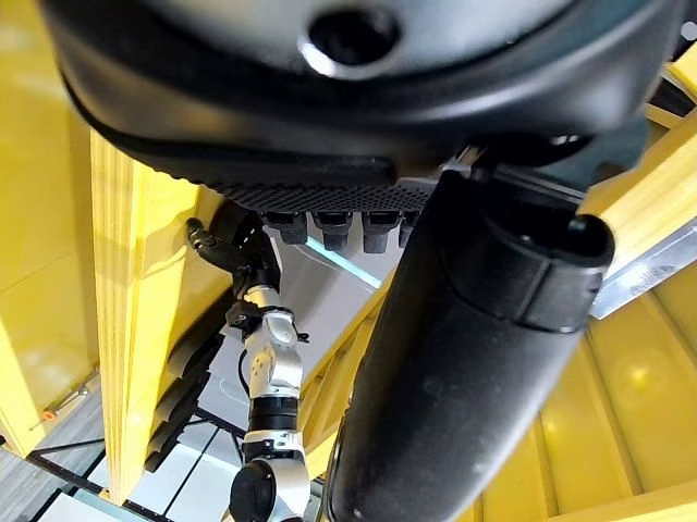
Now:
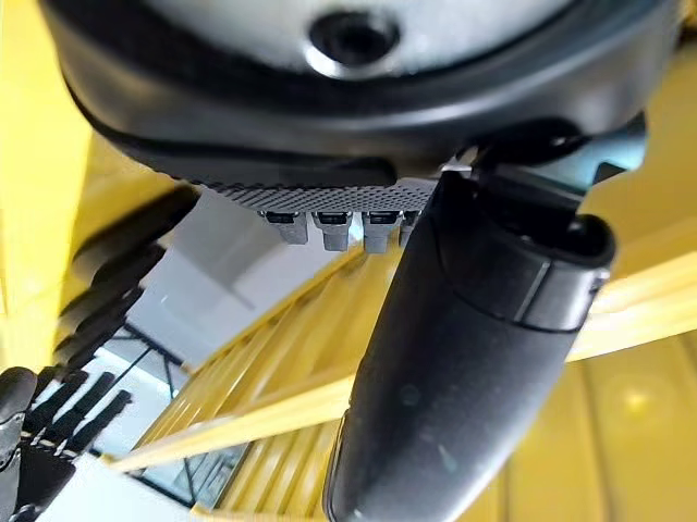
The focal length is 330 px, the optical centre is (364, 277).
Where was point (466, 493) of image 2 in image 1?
on the gripper
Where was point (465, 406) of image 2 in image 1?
on the gripper
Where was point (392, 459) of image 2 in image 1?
on the gripper
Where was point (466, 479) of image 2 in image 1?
on the gripper
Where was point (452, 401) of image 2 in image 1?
on the gripper
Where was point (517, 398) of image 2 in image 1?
on the gripper
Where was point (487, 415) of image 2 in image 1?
on the gripper
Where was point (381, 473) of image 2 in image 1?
on the gripper
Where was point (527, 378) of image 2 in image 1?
on the gripper
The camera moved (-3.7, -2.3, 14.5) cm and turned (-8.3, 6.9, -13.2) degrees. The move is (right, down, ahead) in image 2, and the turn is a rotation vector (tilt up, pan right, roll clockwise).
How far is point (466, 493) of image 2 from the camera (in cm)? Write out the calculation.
Match in image 1: it moves with the camera, so can't triangulate
Depth ≈ 8.0 cm
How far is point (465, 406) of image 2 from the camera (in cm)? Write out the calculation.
Match in image 1: it moves with the camera, so can't triangulate
Depth ≈ 6.7 cm
